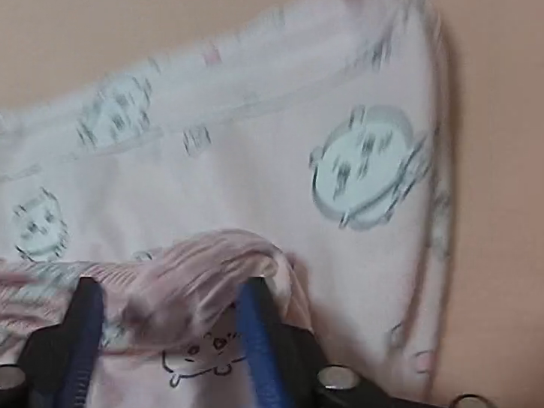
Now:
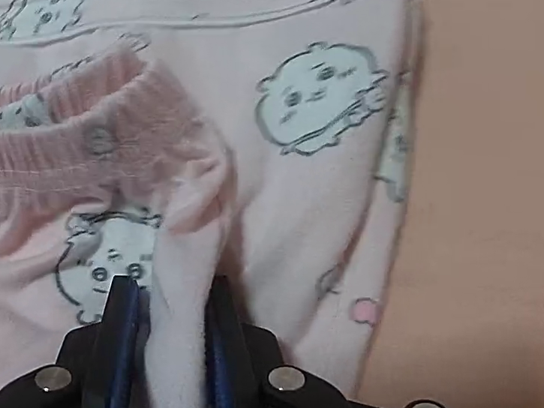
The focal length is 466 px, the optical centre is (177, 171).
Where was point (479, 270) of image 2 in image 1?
[522, 303]
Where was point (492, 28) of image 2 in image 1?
[525, 39]
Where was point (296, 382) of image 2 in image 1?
on the gripper
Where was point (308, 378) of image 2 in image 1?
on the gripper
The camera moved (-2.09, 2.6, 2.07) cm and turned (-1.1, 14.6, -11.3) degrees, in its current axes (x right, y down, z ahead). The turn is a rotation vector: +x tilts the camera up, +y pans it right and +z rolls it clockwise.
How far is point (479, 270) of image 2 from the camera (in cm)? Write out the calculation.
Same point in image 1: (522, 303)
Lens distortion: too large to triangulate
Estimated depth ≈ 10.8 cm
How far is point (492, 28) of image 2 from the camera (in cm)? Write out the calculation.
Same point in image 1: (525, 39)
Lens distortion: too large to triangulate
Estimated depth ≈ 14.6 cm
